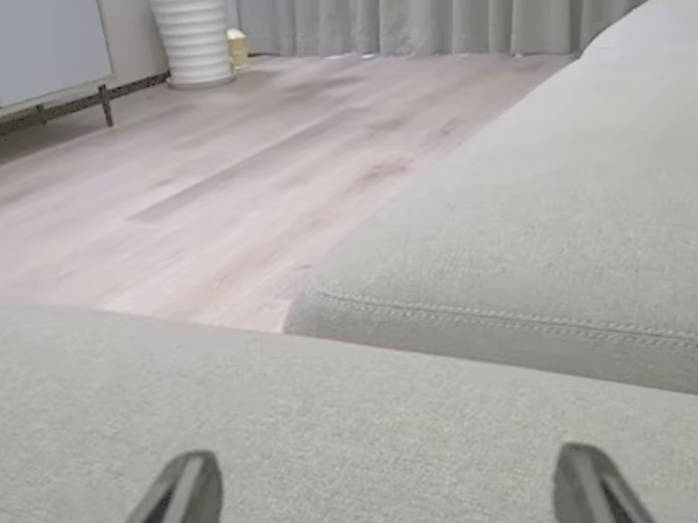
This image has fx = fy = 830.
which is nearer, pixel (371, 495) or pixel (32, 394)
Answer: Pixel (371, 495).
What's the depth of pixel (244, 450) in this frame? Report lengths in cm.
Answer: 37.4 cm.
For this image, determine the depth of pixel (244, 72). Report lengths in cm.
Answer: 393.8 cm.
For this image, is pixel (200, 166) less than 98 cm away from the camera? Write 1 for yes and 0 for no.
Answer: 0
